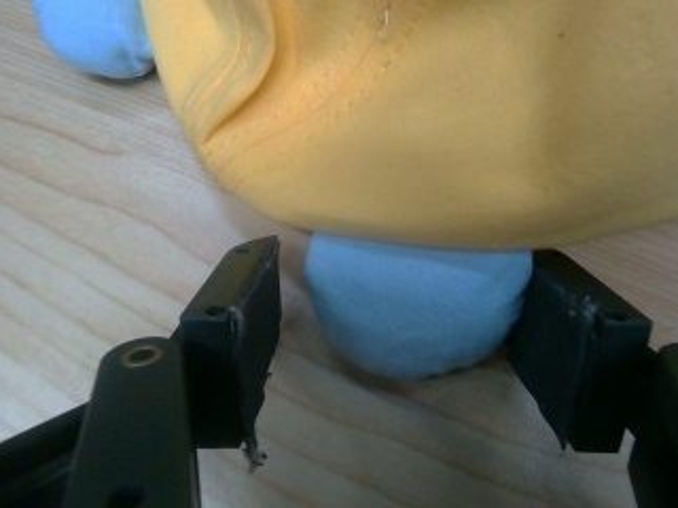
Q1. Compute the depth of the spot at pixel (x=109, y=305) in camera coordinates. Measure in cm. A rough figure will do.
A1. 11 cm.

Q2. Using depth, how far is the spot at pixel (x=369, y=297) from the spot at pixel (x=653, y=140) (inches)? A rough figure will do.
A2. 2 in.

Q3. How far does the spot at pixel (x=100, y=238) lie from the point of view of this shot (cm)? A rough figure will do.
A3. 12 cm.

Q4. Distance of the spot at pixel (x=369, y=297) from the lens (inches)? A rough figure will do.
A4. 4 in.

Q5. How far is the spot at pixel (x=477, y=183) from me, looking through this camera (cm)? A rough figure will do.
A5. 8 cm.

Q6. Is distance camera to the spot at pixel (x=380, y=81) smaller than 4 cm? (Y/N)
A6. N.

